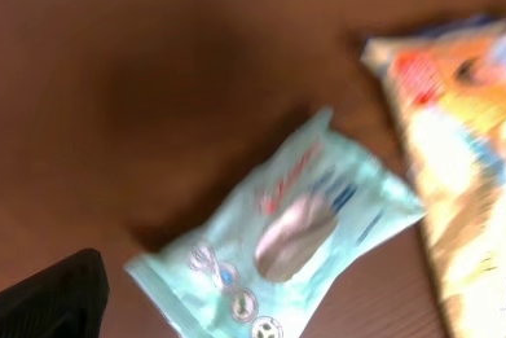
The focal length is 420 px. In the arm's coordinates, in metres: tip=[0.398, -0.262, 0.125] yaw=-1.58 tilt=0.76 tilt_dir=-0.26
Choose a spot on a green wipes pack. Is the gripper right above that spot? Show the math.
Green wipes pack: pixel (236, 281)
Spot straight below the gripper: (257, 261)
Error right in the picture: about -0.009 m
Error up in the picture: about -0.008 m
Picture right, in the arm's axes = (cos(yaw), sin(yaw)) = (cos(-1.58), sin(-1.58)) = (-0.009, -1.000)
Picture up, in the arm's axes = (-sin(yaw), cos(yaw)) = (1.000, -0.009)
Move = error right * picture right + error up * picture up = -0.009 * (-0.009, -1.000) + (-0.008) * (1.000, -0.009) = (-0.008, 0.009) m
Goal = tip + move = (0.398, -0.262) + (-0.008, 0.009) = (0.390, -0.253) m
Length of the move = sqrt((-0.008)^2 + 0.009^2) = 0.012 m
Lined up (within 0.02 m)? 0.012 < 0.02, so yes
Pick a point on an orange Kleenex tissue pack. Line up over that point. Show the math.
Orange Kleenex tissue pack: pixel (498, 102)
Spot straight below the gripper: (257, 261)
Error right in the picture: about 0.106 m
Error up in the picture: about 0.071 m
Picture right, in the arm's axes = (cos(yaw), sin(yaw)) = (cos(-1.58), sin(-1.58)) = (-0.009, -1.000)
Picture up, in the arm's axes = (-sin(yaw), cos(yaw)) = (1.000, -0.009)
Move = error right * picture right + error up * picture up = 0.106 * (-0.009, -1.000) + 0.071 * (1.000, -0.009) = (0.070, -0.107) m
Goal = tip + move = (0.398, -0.262) + (0.070, -0.107) = (0.468, -0.369) m
Length of the move = sqrt(0.070^2 + (-0.107)^2) = 0.128 m
Lined up to begin with (within 0.02 m)? 0.128 >= 0.02, so no
